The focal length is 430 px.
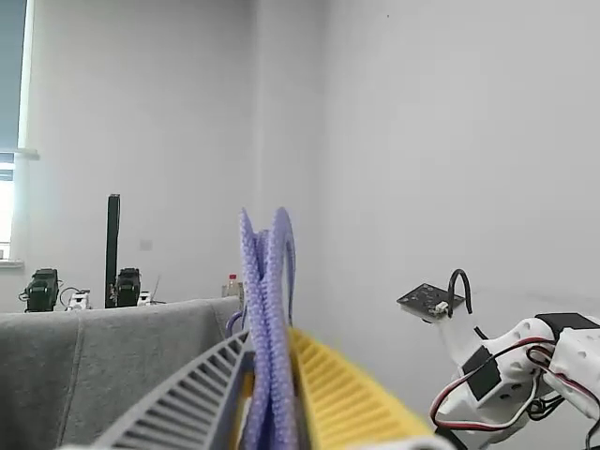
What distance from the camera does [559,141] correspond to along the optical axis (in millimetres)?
881

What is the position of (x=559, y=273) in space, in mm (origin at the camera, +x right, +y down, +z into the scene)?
(547, 107, 870)

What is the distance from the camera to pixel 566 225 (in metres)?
0.86

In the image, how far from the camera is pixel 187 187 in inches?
97.60

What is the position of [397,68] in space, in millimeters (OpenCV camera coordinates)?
(367, -517, 1458)

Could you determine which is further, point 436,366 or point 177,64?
point 177,64

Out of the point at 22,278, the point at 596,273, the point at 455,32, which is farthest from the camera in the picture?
the point at 22,278

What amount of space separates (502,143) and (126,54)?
7.354ft

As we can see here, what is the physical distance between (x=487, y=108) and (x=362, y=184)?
648 millimetres

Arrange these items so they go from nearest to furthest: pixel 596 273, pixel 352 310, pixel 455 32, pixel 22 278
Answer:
pixel 596 273 < pixel 455 32 < pixel 352 310 < pixel 22 278

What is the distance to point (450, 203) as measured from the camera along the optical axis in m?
1.20

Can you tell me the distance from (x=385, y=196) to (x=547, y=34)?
711 mm

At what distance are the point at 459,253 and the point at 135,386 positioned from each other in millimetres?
909

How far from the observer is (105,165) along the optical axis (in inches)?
97.39

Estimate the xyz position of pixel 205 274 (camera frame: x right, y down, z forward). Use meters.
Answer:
(-0.483, 0.306, 2.434)

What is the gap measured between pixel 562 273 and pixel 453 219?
0.35 meters

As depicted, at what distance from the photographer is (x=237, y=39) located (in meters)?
2.54

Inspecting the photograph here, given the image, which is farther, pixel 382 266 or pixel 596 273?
pixel 382 266

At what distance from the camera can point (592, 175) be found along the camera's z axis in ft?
2.65

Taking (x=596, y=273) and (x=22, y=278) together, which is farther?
(x=22, y=278)

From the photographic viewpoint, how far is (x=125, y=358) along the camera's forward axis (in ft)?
1.80

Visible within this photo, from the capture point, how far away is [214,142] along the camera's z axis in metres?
2.51

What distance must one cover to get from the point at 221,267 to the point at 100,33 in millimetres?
1556
